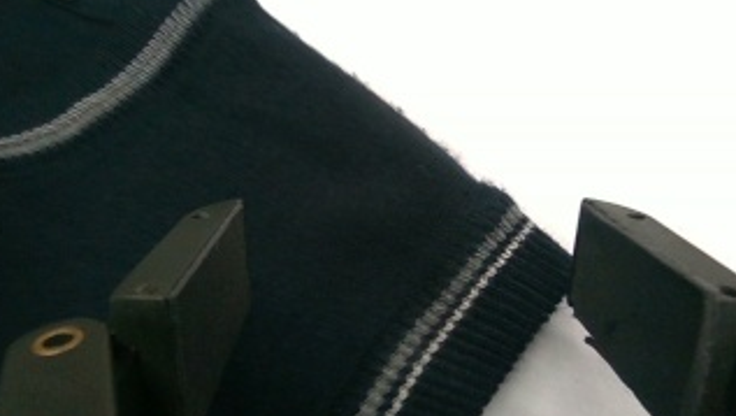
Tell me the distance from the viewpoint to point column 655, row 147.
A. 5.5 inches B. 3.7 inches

A

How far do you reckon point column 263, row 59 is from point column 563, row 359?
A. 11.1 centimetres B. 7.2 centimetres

A

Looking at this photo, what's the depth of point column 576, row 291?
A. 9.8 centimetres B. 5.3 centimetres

A

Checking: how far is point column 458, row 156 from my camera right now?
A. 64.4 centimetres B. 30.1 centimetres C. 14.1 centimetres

C

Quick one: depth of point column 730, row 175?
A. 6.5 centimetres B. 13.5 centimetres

B

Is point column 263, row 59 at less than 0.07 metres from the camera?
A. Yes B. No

B

